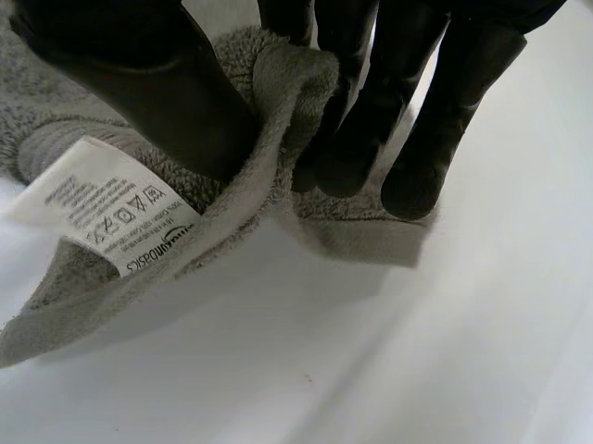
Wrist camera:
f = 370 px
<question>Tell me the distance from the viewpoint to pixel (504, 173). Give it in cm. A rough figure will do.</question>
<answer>31cm.</answer>
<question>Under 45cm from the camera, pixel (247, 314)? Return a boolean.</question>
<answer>True</answer>
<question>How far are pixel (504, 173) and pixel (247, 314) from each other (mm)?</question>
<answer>Around 247mm, point to point.</answer>
